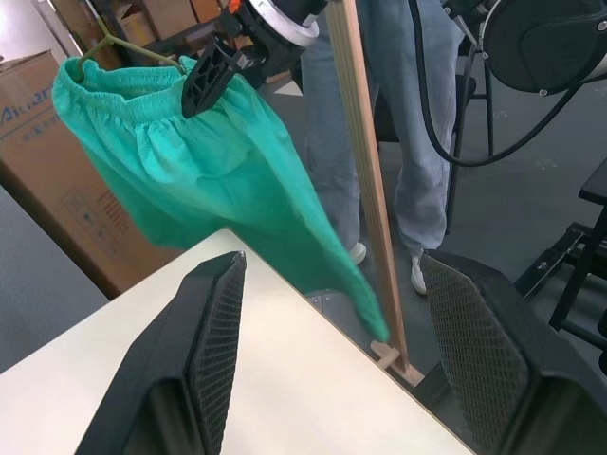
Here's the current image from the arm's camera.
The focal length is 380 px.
estimated 3D distance, point 483,350 to point 168,354	58 millimetres
range delta point 393,346 minus point 168,354	979 millimetres
camera depth of the shorts at pixel 219,180	398 millimetres
camera range gap point 246,30 over point 483,350	205 millimetres
